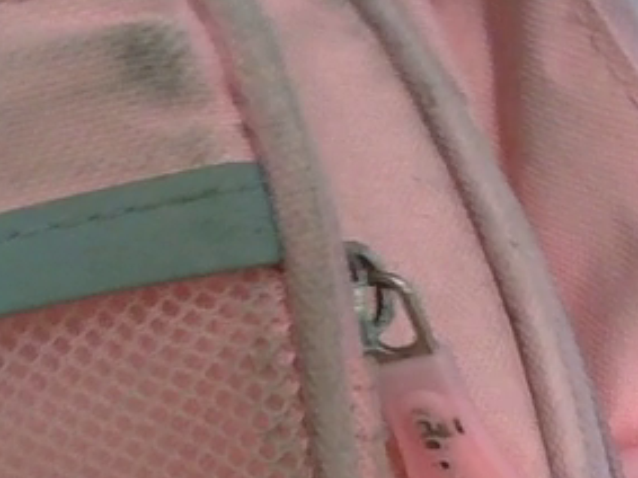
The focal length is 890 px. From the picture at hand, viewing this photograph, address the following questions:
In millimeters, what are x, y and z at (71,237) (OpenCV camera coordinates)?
(-27, 0, 97)

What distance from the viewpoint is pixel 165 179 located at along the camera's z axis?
9.7 cm

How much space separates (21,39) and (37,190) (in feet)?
0.06

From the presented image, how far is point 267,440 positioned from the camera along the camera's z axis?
0.296 ft

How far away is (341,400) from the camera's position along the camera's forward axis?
0.09 m

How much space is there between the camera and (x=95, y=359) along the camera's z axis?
9.5cm

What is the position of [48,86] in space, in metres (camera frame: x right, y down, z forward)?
(-0.030, -0.017, 0.102)

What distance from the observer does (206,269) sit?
9.4cm

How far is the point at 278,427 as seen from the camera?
90mm

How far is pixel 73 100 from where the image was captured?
101 mm

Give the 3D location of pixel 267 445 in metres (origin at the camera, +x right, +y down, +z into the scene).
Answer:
(-0.005, 0.021, 0.090)

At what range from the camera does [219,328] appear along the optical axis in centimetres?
9.3

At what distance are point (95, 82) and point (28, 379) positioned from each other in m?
0.03

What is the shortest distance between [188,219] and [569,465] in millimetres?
52

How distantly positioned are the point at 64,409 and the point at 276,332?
0.081ft

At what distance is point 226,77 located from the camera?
0.10 m
